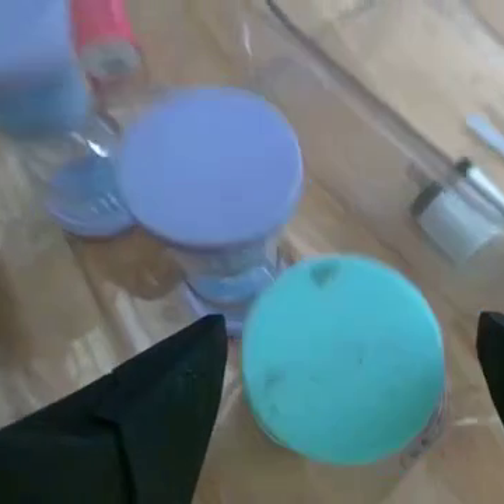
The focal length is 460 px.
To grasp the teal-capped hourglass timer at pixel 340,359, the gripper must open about 4.1 cm.
